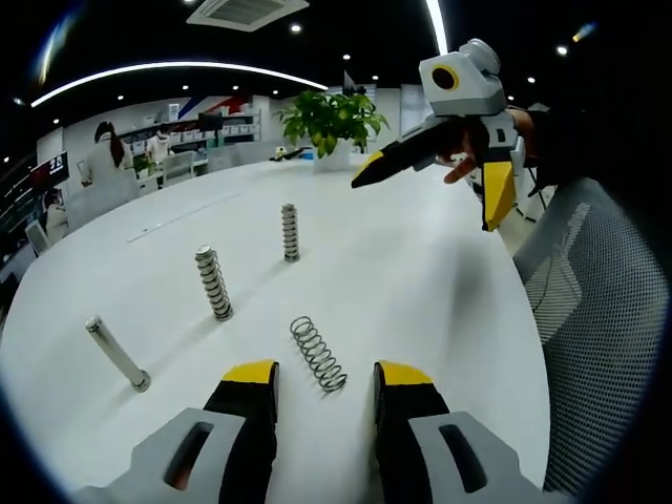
Roughly how far is the plant seen at 330,117 from the spot at 177,348 in the actual scene (centimetres)?
Answer:
about 76.7 centimetres
Please tell me the depth of the plant seen at 330,117 as seen from the camera. Answer in centimetres.
Answer:
about 64.5 centimetres
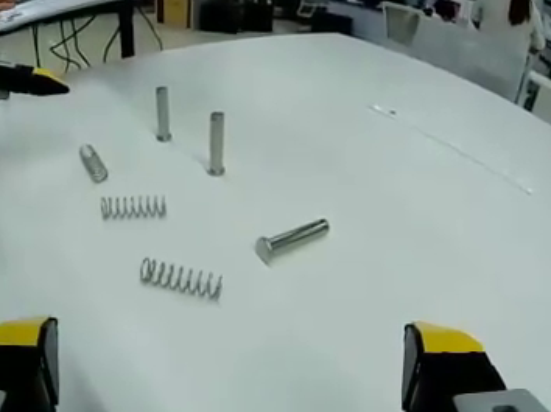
Roughly how far is the spot at 277,296 from the spot at 273,3 in the actual scene (centimetres)?
Answer:
about 534.2 centimetres
Please tell me the depth of the spot at 86,247 as seen from the camera. Answer in centimetres.
Answer:
about 20.8 centimetres
